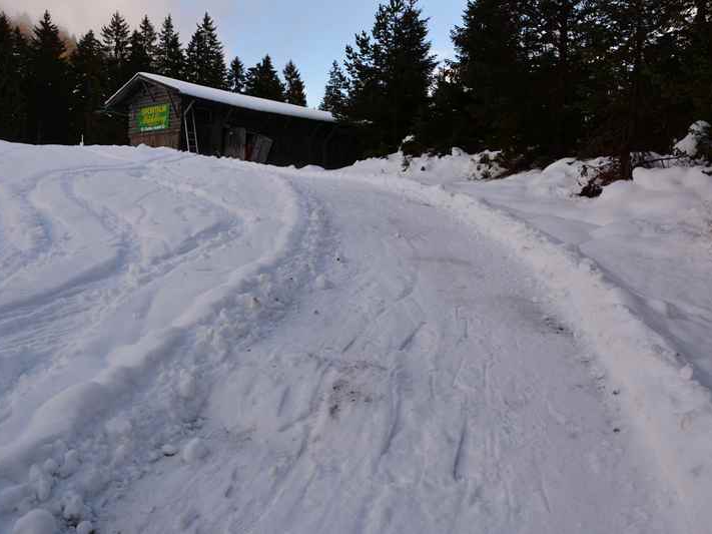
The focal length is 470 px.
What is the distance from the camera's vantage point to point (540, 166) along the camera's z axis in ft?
38.2

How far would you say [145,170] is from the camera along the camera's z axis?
392 inches

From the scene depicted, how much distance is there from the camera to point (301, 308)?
3.67 metres

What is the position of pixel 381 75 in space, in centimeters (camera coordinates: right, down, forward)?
(97, -752, 1832)

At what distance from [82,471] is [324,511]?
1015 millimetres

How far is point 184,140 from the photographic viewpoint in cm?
2079

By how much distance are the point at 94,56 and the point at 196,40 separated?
1031 cm

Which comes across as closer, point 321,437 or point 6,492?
point 6,492

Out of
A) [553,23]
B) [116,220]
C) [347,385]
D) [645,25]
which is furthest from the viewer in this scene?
[553,23]

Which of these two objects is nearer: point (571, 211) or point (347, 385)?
point (347, 385)

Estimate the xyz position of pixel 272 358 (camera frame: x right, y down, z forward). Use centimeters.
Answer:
(-52, 57, 291)

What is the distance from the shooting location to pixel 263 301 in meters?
3.63

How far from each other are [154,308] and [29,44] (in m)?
53.1

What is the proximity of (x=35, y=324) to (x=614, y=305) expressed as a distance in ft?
13.9

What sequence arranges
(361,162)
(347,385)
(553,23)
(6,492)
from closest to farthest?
(6,492) < (347,385) < (553,23) < (361,162)

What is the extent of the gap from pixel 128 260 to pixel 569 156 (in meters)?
10.3

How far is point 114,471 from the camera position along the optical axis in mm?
1937

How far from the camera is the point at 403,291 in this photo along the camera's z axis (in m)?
4.17

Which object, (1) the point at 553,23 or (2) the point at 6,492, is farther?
(1) the point at 553,23

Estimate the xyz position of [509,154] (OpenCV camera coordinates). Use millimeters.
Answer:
(3919, -2879, 12070)

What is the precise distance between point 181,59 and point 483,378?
50.9 meters

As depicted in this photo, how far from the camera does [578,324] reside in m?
3.64

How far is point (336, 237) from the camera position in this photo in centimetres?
575
